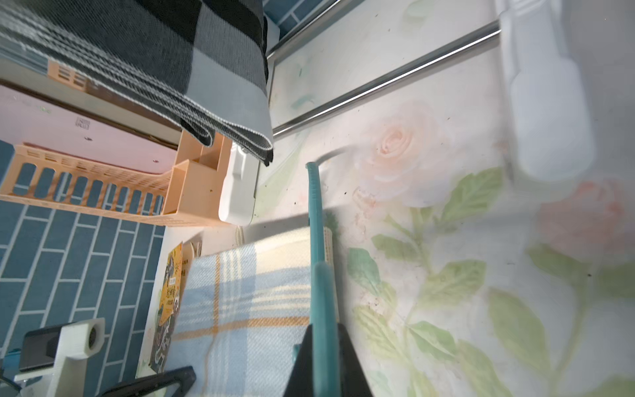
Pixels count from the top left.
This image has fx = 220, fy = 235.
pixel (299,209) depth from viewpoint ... 308 mm
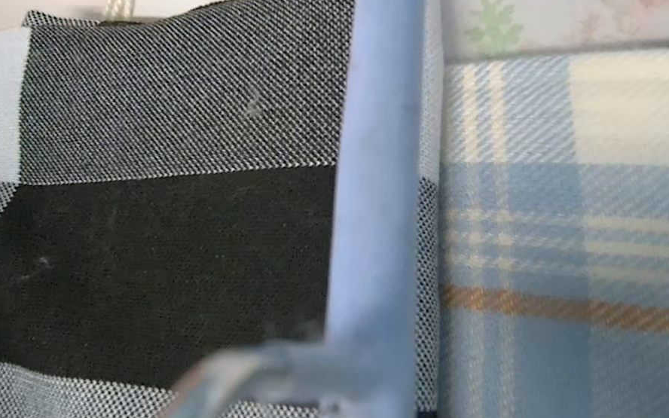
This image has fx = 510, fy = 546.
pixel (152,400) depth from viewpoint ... 190 mm
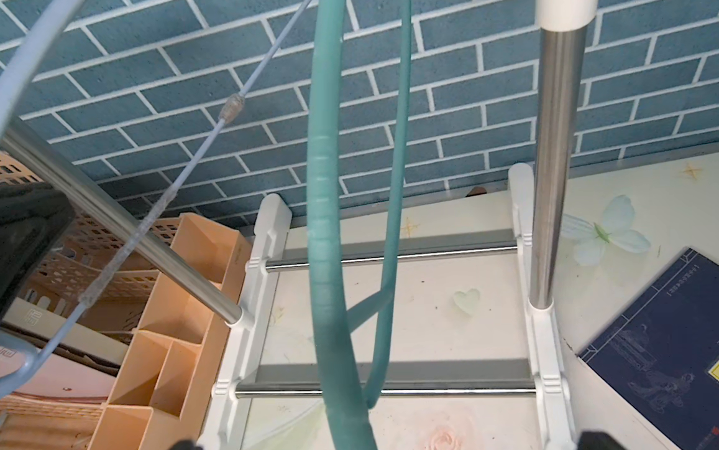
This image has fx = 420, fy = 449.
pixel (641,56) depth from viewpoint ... 462 mm
